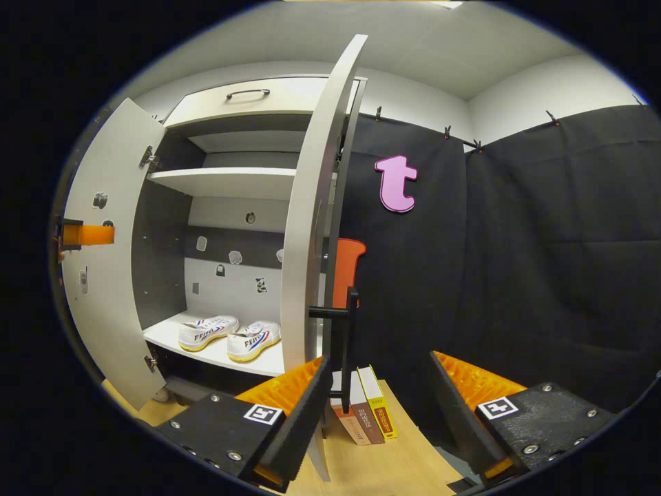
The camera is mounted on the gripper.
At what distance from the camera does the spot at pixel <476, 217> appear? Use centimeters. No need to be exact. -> 79 cm
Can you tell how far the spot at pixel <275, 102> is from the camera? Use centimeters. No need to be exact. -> 39 cm
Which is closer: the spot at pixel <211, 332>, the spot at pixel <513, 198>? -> the spot at pixel <211, 332>
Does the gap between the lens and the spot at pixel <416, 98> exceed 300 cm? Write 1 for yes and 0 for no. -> 0
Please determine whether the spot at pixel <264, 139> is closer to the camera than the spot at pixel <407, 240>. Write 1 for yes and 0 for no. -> 1
